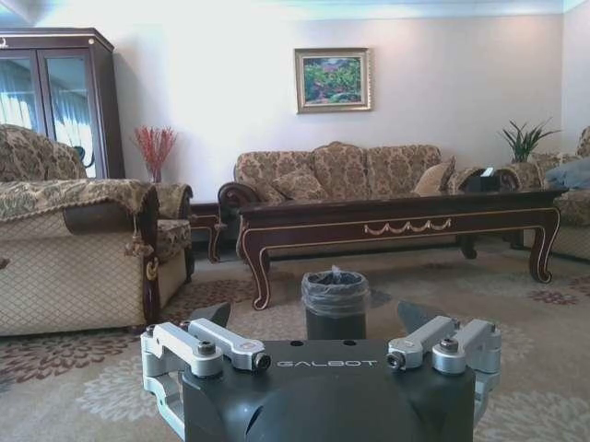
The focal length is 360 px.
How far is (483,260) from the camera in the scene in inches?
99.50

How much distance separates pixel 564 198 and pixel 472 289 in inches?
38.40

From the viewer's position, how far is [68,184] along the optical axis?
133.4 cm

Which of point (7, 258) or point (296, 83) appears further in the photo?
point (296, 83)

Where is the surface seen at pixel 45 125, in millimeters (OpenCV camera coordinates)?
(-2191, -881, 3143)

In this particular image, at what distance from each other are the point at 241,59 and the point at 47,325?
3.039 metres

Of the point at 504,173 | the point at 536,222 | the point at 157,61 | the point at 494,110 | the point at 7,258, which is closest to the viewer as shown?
the point at 7,258

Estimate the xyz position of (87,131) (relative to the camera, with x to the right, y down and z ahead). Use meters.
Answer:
(-1.882, -0.856, 3.240)

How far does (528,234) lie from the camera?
8.908 ft

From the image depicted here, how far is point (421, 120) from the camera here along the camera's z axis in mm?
3859

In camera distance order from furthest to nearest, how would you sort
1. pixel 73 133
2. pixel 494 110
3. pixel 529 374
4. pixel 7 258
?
pixel 494 110
pixel 73 133
pixel 7 258
pixel 529 374

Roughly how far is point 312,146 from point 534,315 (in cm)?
271.8

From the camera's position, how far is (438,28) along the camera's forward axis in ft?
12.391

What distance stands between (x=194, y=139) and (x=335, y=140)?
4.761 feet

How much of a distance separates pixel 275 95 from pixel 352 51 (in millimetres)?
920

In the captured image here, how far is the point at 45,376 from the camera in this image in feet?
4.033

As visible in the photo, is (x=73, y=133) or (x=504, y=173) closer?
(x=504, y=173)

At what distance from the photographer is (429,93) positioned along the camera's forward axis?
3.837 meters

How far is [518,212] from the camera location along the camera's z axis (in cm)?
186.9

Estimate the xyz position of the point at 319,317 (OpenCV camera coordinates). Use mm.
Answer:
(79, 310, 1232)

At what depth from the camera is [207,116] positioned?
12.031 feet

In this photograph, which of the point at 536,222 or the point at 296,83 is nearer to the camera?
the point at 536,222

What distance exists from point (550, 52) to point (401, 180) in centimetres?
230.9
